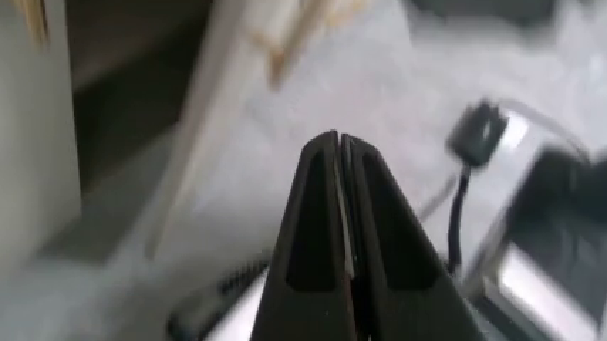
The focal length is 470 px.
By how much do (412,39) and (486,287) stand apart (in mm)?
1047

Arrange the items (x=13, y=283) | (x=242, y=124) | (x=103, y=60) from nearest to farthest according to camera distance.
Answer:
(x=103, y=60)
(x=13, y=283)
(x=242, y=124)

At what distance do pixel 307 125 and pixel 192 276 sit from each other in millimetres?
441

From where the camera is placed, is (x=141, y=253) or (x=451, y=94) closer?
(x=141, y=253)

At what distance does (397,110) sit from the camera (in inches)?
47.74

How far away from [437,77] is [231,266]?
833mm

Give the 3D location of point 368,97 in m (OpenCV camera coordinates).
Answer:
(0.169, -0.188, 1.188)

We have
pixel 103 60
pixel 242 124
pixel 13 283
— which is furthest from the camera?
pixel 242 124

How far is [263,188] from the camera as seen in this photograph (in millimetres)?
979

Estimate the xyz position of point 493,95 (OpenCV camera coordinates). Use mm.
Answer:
(595, -233, 1438)

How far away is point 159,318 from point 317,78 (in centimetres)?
65.3

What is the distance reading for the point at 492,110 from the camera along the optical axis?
134.3cm

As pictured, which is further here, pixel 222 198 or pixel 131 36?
pixel 222 198

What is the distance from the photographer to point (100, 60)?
46.4 cm

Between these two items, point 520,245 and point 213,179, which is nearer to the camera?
point 520,245

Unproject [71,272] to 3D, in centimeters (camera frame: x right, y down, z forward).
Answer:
(-37.7, 16.6, 75.6)

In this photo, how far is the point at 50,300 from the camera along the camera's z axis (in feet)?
2.38

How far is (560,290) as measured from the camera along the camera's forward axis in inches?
19.66

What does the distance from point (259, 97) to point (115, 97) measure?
0.37 meters

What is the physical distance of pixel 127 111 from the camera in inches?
30.38

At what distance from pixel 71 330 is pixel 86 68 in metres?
0.46

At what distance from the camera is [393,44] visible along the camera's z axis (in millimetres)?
1303

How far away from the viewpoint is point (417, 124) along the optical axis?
4.007 feet
